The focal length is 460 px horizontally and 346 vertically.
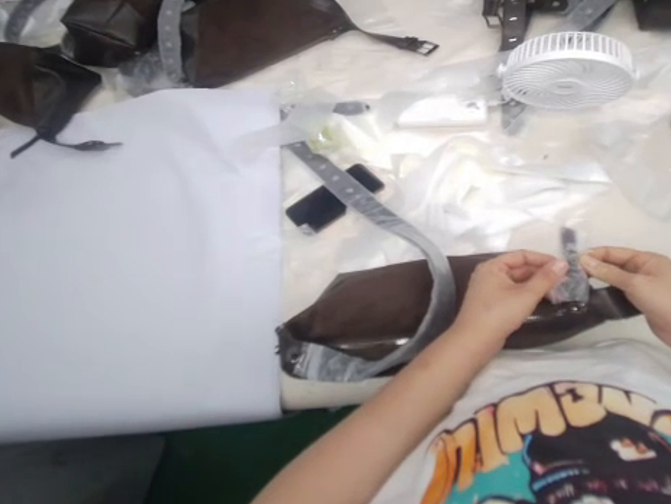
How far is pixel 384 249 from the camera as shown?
0.69 meters

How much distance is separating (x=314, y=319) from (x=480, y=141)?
0.41 meters

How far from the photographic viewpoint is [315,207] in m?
0.74

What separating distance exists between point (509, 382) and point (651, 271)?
185mm

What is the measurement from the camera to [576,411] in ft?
0.98

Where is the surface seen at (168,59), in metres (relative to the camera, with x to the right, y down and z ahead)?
(-0.331, -0.493, 0.842)

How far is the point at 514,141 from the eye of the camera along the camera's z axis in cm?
66.1

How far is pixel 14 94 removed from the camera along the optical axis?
970 millimetres

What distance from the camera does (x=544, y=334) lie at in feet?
1.56

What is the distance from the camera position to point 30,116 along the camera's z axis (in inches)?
37.44

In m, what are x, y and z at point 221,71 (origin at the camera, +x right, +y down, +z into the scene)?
(-0.229, -0.464, 0.842)

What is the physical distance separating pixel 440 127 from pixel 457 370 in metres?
0.48

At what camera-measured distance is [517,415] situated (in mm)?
321

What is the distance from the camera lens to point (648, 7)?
21.58 inches

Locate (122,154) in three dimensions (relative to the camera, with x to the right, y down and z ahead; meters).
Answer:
(-0.399, -0.248, 0.891)
